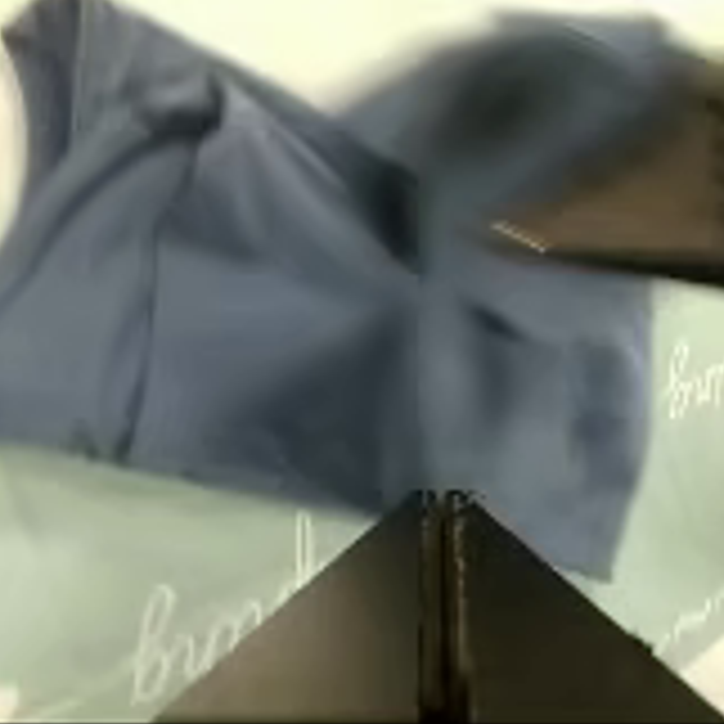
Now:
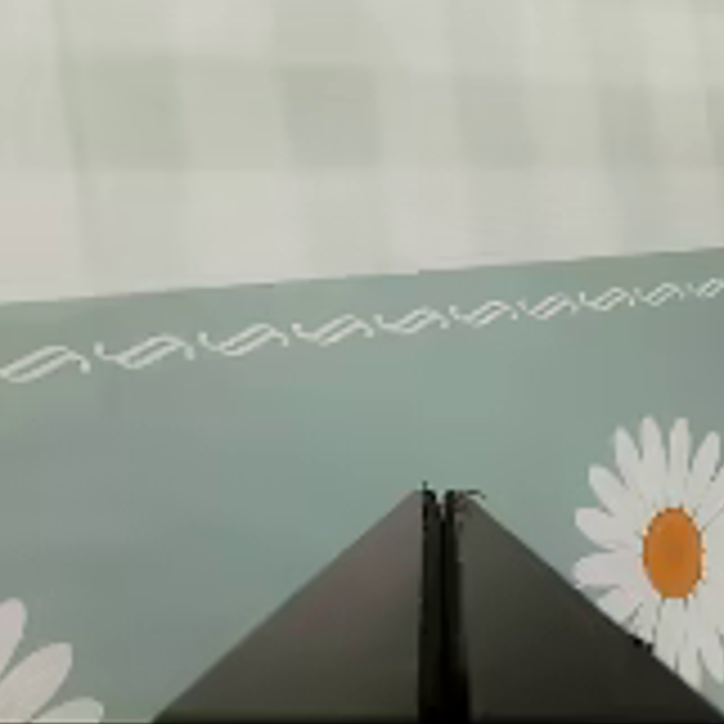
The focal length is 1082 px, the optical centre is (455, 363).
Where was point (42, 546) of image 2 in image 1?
out of view
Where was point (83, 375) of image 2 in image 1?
out of view
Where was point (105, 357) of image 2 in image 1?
out of view
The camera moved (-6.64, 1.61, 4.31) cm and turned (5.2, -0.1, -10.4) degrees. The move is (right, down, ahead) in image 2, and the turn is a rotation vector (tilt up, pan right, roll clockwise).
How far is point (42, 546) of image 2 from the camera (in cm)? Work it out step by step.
In image 1: out of view, so can't triangulate
Depth ≈ 31.6 cm
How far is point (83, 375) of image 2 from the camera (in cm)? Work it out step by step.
In image 1: out of view, so can't triangulate
Depth ≈ 33.0 cm
